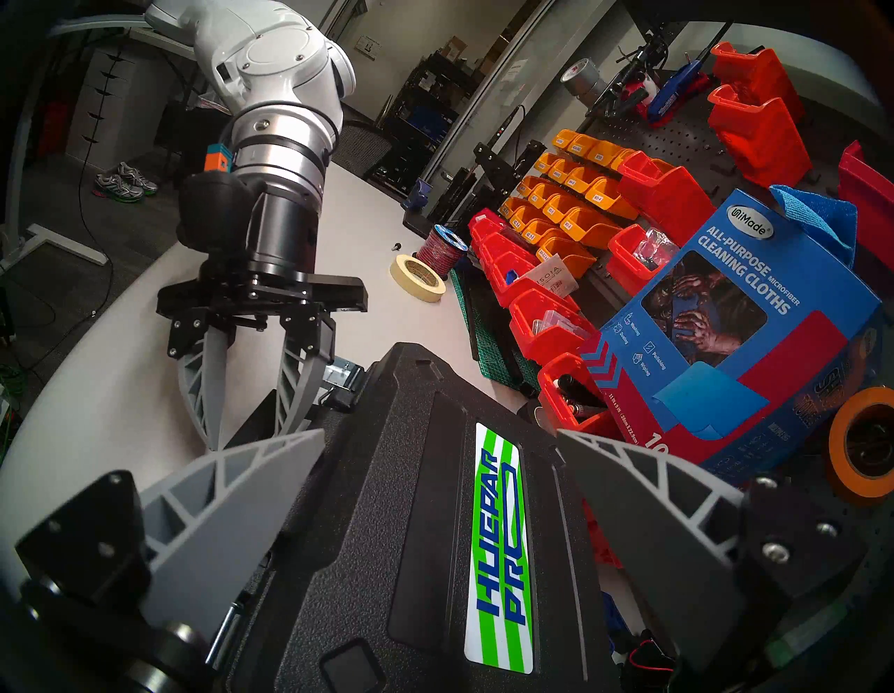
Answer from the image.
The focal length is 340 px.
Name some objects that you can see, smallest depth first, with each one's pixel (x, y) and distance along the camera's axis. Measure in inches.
1. blue microfiber cloth: [709, 403]; 9.8 in
2. red plastic bin: [559, 413]; 15.1 in
3. red plastic bin: [673, 201]; 17.1 in
4. red plastic bin: [542, 348]; 19.1 in
5. yellow plastic bin: [603, 193]; 24.6 in
6. yellow plastic bin: [577, 259]; 25.9 in
7. beige masking tape roll: [416, 277]; 26.7 in
8. yellow plastic bin: [587, 226]; 27.0 in
9. yellow plastic bin: [580, 179]; 28.6 in
10. yellow plastic bin: [556, 208]; 29.8 in
11. yellow plastic bin: [564, 137]; 32.3 in
12. yellow plastic bin: [545, 189]; 32.5 in
13. sneaker: [132, 176]; 60.8 in
14. black office chair: [362, 146]; 64.1 in

